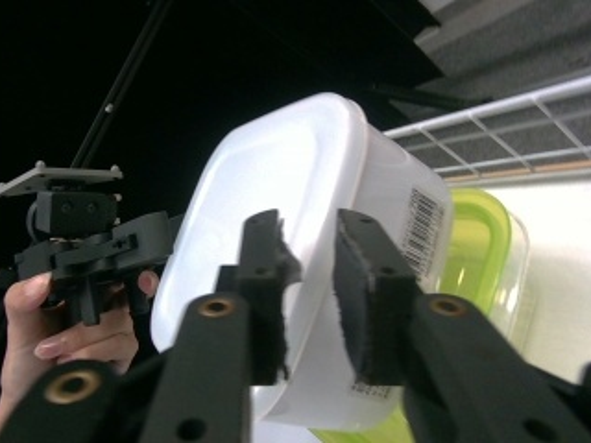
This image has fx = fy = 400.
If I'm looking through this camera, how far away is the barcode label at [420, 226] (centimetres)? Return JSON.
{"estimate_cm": 15.2}
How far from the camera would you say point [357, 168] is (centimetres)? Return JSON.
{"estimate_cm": 12.0}
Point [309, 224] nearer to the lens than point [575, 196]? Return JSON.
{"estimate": true}
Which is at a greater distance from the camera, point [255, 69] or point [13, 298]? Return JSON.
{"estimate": "point [255, 69]"}
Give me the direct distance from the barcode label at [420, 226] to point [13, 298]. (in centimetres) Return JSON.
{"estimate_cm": 21.7}
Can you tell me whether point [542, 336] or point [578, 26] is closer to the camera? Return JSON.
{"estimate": "point [542, 336]"}
